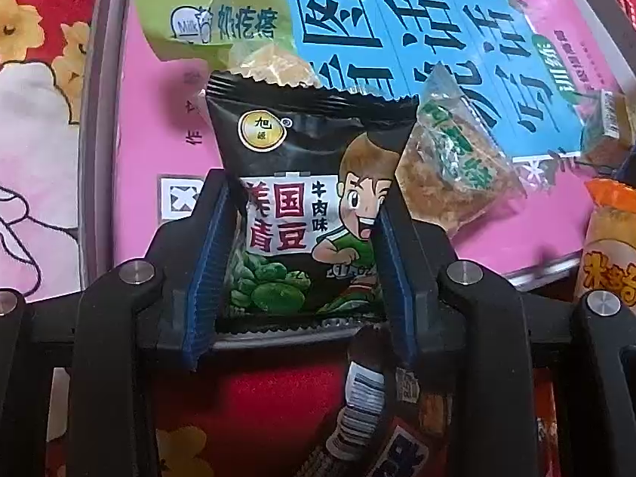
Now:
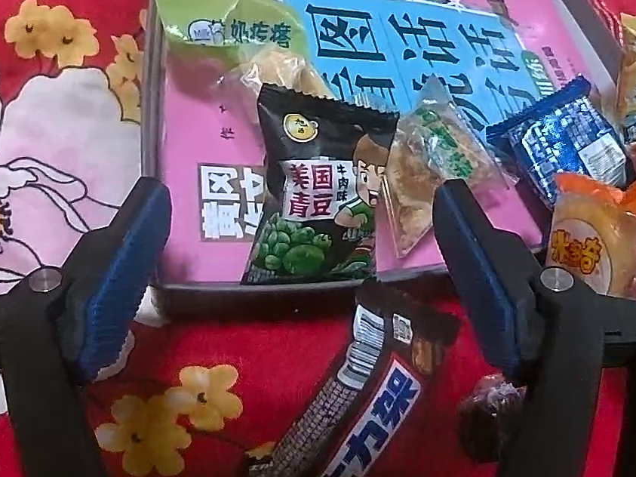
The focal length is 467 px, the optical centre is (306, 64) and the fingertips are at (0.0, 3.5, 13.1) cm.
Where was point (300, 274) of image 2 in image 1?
[277, 313]
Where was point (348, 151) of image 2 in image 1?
[330, 160]
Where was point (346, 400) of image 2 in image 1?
[337, 474]
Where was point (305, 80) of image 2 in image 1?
[288, 71]
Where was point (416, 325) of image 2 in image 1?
[422, 378]
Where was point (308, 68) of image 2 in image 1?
[293, 57]
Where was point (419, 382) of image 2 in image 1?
[426, 446]
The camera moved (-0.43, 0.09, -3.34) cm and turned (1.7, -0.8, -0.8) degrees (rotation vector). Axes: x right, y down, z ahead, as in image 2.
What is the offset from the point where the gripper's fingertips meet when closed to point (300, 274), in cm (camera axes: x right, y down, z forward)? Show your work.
Match in image 1: (277, 313)
Lens distortion: too large to triangulate
Estimated depth ≈ 14.0 cm
Right of the camera ≈ -0.2 cm
Down from the camera ≈ 6.8 cm
Offset = (right, down, depth) - fingertips = (-0.2, 6.8, 14.0) - (0.0, 3.5, 13.1) = (-0.2, 3.3, 0.9) cm
Between the fingers? no
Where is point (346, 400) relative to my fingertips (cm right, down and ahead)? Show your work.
Match in image 1: (337, 474)
Lens distortion: too large to triangulate
Estimated depth ≈ 10.5 cm
Right of the camera ≈ 1.1 cm
Down from the camera ≈ 9.4 cm
Offset = (right, down, depth) - fingertips = (1.1, 9.4, 10.5) - (0.0, 3.5, 13.1) = (1.1, 5.9, -2.6) cm
Between the fingers? no
